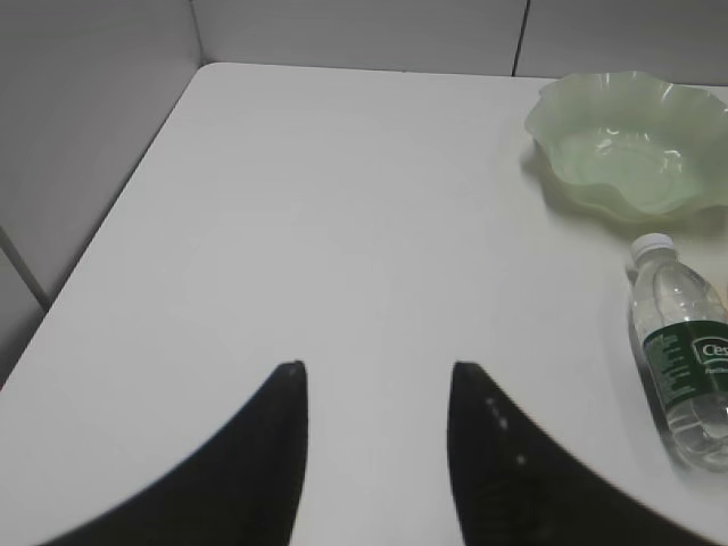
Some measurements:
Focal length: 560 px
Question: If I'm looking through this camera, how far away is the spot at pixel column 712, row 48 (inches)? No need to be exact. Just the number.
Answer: 26

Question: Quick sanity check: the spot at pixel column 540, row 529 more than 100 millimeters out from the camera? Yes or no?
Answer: No

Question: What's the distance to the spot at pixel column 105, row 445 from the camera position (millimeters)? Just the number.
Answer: 362

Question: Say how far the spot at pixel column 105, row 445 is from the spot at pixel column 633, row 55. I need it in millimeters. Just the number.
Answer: 674

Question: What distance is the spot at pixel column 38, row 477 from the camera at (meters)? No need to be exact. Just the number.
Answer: 0.35

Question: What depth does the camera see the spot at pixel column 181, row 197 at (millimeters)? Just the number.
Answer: 532

